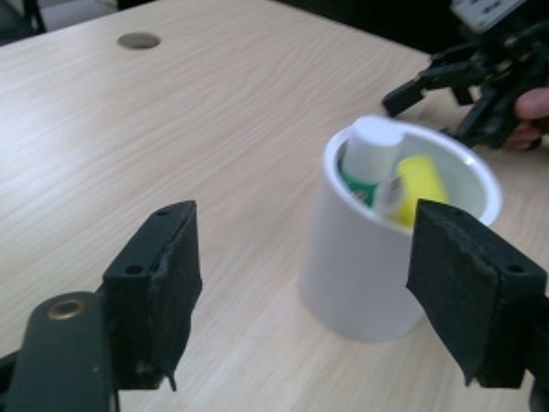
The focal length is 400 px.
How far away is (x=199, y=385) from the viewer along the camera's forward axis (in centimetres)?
20.6

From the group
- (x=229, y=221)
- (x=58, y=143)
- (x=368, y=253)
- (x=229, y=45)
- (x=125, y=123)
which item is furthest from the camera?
(x=229, y=45)

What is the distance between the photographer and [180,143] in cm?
34.2

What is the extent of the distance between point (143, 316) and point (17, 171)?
28.8 cm

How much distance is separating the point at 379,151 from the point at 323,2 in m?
0.74

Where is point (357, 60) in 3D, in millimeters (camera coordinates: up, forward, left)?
(184, 507, -104)

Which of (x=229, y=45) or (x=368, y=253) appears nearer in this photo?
(x=368, y=253)

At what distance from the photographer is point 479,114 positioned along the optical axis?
1.064ft

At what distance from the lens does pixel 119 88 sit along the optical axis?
15.51 inches

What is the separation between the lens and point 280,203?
30.7cm

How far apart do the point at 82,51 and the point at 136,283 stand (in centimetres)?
45.8

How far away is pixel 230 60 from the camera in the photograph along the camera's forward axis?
46.6 cm

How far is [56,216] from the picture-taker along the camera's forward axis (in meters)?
0.27

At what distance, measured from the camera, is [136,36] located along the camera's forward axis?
482 mm

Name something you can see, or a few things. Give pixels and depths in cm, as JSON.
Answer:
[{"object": "white cap", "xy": [375, 141], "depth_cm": 19.5}, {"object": "cup", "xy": [366, 260], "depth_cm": 18.9}]

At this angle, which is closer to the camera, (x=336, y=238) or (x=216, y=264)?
(x=336, y=238)

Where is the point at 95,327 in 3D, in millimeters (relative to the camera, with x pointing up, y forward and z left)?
(-19, 63, 28)
